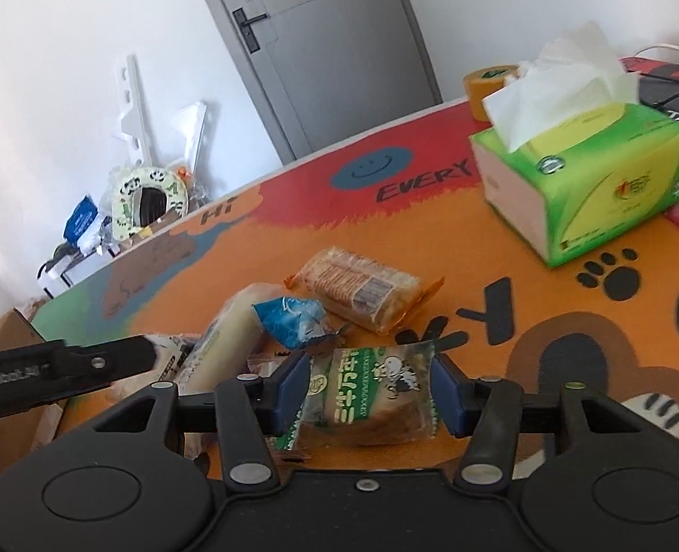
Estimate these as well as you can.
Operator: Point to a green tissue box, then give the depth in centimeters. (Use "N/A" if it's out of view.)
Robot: (589, 187), 18 centimeters
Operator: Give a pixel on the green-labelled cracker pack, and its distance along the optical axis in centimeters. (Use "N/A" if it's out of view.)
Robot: (371, 401), 17 centimeters
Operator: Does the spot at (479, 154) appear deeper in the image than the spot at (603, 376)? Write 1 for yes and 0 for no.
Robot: 1
